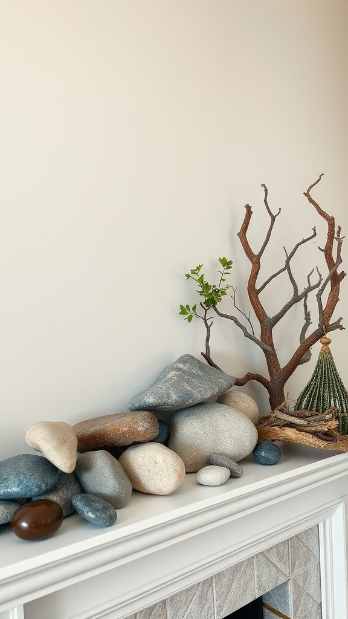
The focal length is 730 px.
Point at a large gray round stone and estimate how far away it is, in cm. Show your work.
Pixel: (210, 434)
Edges: (170, 437), (256, 431)
Apparent size = √((256 − 170)² + (437 − 431)²) = 86 px
Actual size ≈ 18.1 cm
Depth = focal length × actual size / apparent size = 730 × 18.1 / 86 = 153.6 cm
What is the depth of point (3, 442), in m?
1.399
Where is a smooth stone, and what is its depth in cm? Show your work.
Pixel: (182, 385)
Edges: (129, 403), (233, 377)
Apparent size = √((233 − 129)² + (403 − 377)²) = 107 px
Actual size ≈ 22.3 cm
Depth = focal length × actual size / apparent size = 730 × 22.3 / 107 = 152.1 cm
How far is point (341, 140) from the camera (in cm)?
238.5
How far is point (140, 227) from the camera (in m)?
1.657
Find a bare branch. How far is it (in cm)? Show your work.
Pixel: (328, 258)
Edges: (321, 174), (327, 330)
Apparent size = √((327 − 321)² + (330 − 174)²) = 156 px
Actual size ≈ 38.3 cm
Depth = focal length × actual size / apparent size = 730 × 38.3 / 156 = 179.2 cm
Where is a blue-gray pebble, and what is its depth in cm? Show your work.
Pixel: (63, 492)
Edges: (56, 502), (74, 475)
Apparent size = √((74 − 56)² + (502 − 475)²) = 32 px
Actual size ≈ 5.6 cm
Depth = focal length × actual size / apparent size = 730 × 5.6 / 32 = 127.7 cm
